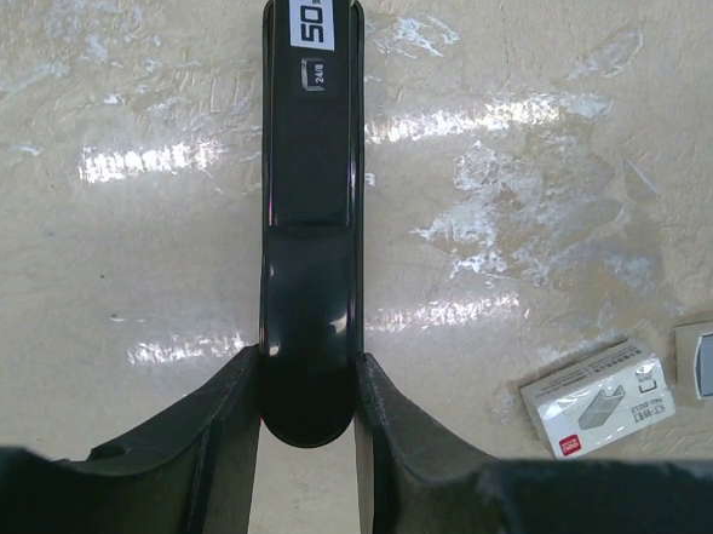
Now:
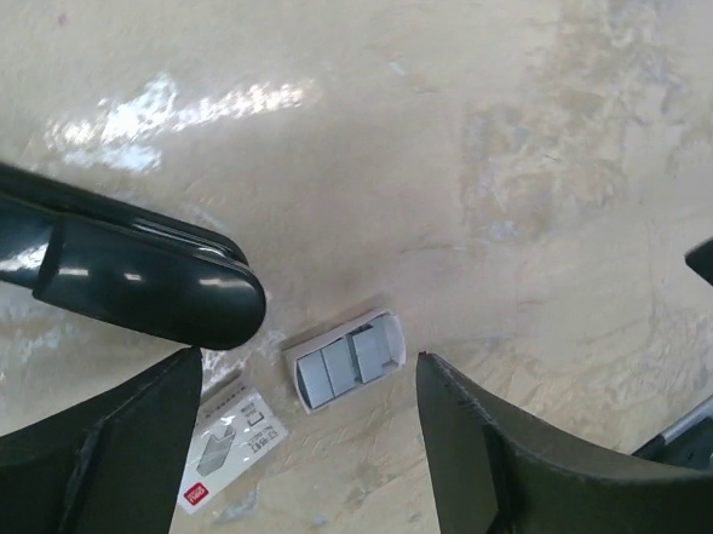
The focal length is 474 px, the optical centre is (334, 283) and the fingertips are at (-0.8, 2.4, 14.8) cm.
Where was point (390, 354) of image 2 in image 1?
out of view
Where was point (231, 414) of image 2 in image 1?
[625, 374]
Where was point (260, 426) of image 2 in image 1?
[650, 396]
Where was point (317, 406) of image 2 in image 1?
[705, 394]
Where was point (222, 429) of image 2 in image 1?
[612, 386]
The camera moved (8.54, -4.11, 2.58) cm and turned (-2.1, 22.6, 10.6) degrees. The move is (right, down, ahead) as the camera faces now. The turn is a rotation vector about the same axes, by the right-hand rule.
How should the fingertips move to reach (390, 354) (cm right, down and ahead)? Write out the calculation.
In image 1: out of view, so can't triangulate
Depth ≈ 23.9 cm
Right of the camera = (x - centre x) × depth / focal length = (390 - 334) × 23.9 / 474 = 2.8 cm
Down from the camera = (y - centre y) × depth / focal length = (354 - 283) × 23.9 / 474 = 3.6 cm
Offset = (right, down, depth) - fingertips = (2.8, 3.6, 23.9) - (-0.8, 2.4, 14.8) = (3.6, 1.2, 9.1) cm
Would closing now pinch that exact spot? no
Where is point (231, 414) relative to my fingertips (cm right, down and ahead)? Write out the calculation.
In image 1: (625, 374)
Lens distortion: small
With the camera's turn undone = (625, 374) rotated by (2.1, -22.6, -10.6) degrees = (417, 313)
Disparity in x = 417 - 231 = 186 px
Pixels from centre = 417 - 334 = 83 px
Depth = (focal length × move right - pixels from centre × move ahead) / disparity = (474 × 8.54 - 83 × 2.58) / 186 = (4047.96 - 214.14) / 186 = 3833.82 / 186 = 20.6 cm
Right of the camera = (x - centre x) × depth / focal length = (231 - 334) × 20.6 / 474 = -4.5 cm
Down from the camera = (y - centre y) × depth / focal length = (414 - 283) × 20.6 / 474 = 5.7 cm
Offset = (right, down, depth) - fingertips = (-4.5, 5.7, 20.6) - (-0.8, 2.4, 14.8) = (-3.7, 3.3, 5.8) cm
Would closing now pinch that exact spot? no
